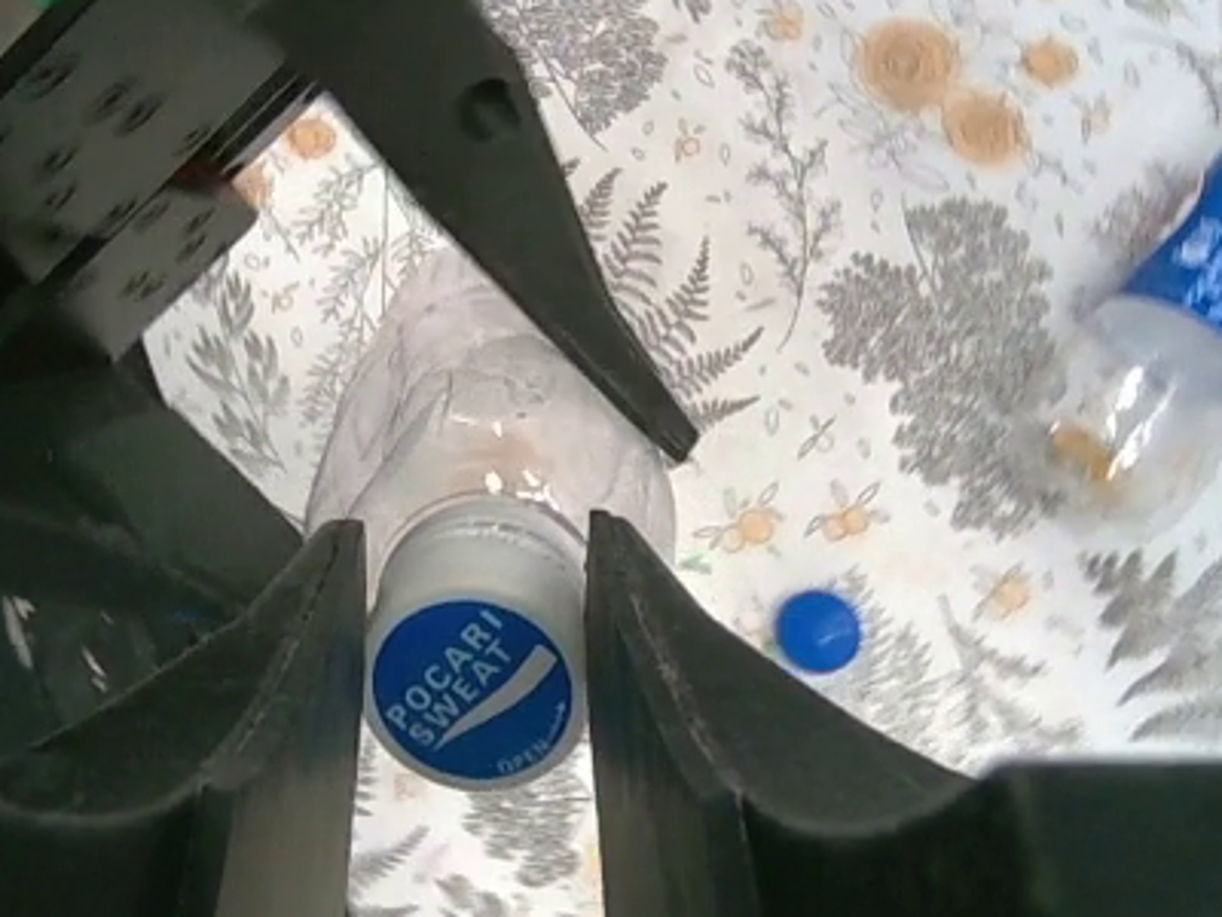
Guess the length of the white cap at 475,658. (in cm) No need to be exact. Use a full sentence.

The span of the white cap at 475,658 along its longest direction is 3 centimeters.

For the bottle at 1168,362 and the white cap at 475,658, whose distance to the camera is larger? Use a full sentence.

Checking the bottle at 1168,362 against the white cap at 475,658, the farther from the camera turns out to be the bottle.

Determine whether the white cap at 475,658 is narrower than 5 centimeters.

yes

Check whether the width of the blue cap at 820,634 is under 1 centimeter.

no

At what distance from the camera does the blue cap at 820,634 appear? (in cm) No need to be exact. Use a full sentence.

From the lens, the blue cap at 820,634 is about 43 centimeters away.

